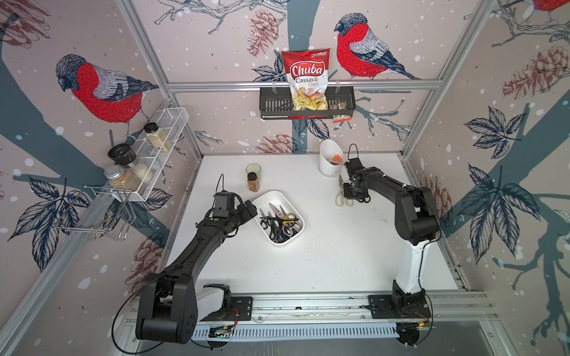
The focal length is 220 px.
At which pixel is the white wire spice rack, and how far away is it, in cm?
(152, 152), 80.6 cm
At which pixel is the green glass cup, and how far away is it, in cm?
(252, 168), 109.7 cm
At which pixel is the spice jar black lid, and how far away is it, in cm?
(156, 135), 74.4 cm
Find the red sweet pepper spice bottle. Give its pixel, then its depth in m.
(253, 182), 1.014 m
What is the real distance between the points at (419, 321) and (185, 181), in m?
1.168
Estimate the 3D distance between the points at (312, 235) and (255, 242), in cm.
24.8
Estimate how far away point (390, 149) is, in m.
1.266
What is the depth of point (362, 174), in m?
0.746
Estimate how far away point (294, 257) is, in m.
0.877
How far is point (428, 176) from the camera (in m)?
1.076
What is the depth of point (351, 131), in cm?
119.6
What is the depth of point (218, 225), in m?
0.612
